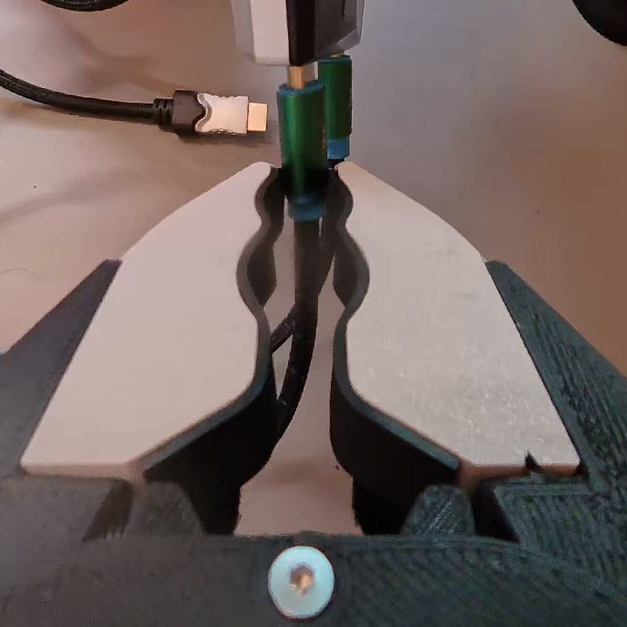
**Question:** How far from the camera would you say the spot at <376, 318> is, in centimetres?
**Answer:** Around 8.5 cm.

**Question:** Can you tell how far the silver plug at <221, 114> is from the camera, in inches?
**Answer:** About 10.0 in from the camera.

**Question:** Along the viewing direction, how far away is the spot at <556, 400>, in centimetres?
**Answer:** Close to 7.5 cm.

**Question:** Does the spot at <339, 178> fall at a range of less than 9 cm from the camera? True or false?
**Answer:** False.

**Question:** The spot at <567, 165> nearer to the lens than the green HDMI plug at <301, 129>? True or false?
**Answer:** False.

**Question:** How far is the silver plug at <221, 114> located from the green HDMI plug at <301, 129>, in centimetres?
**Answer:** About 15.5 cm apart.

